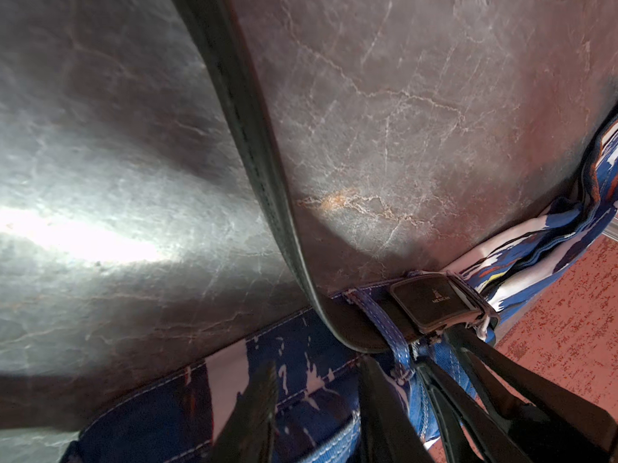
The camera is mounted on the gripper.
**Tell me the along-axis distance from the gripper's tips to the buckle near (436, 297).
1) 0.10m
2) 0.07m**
1

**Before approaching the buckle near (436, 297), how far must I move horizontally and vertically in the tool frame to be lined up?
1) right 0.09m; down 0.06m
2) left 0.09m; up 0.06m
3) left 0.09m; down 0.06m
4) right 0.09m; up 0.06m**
1

